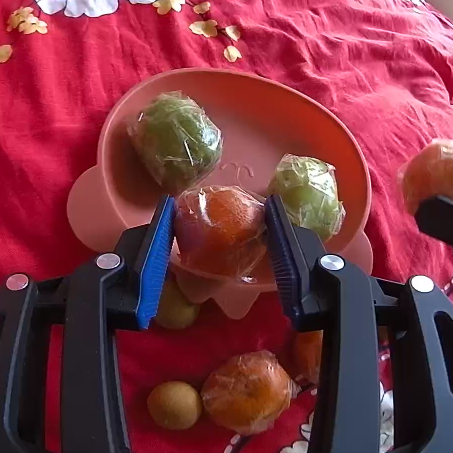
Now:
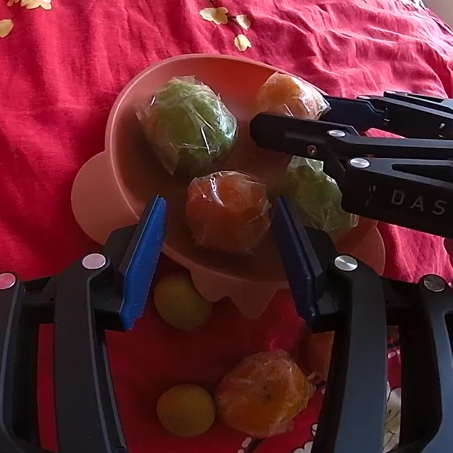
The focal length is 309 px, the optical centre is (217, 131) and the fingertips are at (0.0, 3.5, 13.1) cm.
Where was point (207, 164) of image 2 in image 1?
[191, 174]
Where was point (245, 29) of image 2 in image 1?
[234, 40]
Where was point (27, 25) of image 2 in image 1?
[25, 50]
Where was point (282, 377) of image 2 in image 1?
[264, 376]
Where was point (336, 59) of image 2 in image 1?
[327, 63]
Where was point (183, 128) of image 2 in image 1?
[168, 142]
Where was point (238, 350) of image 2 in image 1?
[227, 350]
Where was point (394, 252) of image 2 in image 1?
[385, 254]
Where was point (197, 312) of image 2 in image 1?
[184, 313]
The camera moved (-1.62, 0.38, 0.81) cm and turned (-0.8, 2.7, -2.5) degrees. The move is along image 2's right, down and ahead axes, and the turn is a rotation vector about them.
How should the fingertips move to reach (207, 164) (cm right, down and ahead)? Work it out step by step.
Same point in image 1: (191, 174)
Lens distortion: small
Corrected for the turn = (191, 174) rotated by (0.8, -2.7, 2.5) degrees = (175, 168)
Shift in x = 175 - 207 = -32 px
Pixels from centre = 175 - 217 = -42 px
Depth = (focal length · move right - pixels from centre · move ahead) / shift = (309 · (-1.62) - (-42) · 0.81) / (-32) = (-500.58 - (-34.02)) / (-32) = -466.56 / (-32) = 14.6 cm
Right of the camera = (x - centre x) · depth / focal length = (207 - 217) · 14.6 / 309 = -0.5 cm
Down from the camera = (y - centre y) · depth / focal length = (164 - 131) · 14.6 / 309 = 1.6 cm
From the fingertips = (right, down, depth) - fingertips = (-0.5, 1.6, 14.6) - (0.0, 3.5, 13.1) = (-0.5, -1.9, 1.5) cm
Would closing now pinch that exact spot? no
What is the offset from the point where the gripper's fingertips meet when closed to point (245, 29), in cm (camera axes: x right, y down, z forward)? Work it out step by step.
Same point in image 1: (234, 40)
Lens distortion: small
Corrected for the turn = (234, 40) rotated by (0.8, -2.7, 2.5) degrees = (224, 36)
Shift in x = 224 - 245 = -21 px
Pixels from centre = 224 - 217 = 7 px
Depth = (focal length · move right - pixels from centre · move ahead) / shift = (309 · (-1.62) - 7 · 0.81) / (-21) = (-500.58 - 5.67) / (-21) = -506.25 / (-21) = 24.1 cm
Right of the camera ≈ 2.2 cm
Down from the camera ≈ -8.3 cm
From the fingertips = (right, down, depth) - fingertips = (2.2, -8.3, 24.1) - (0.0, 3.5, 13.1) = (2.2, -11.8, 11.0) cm
Would closing now pinch that exact spot? no
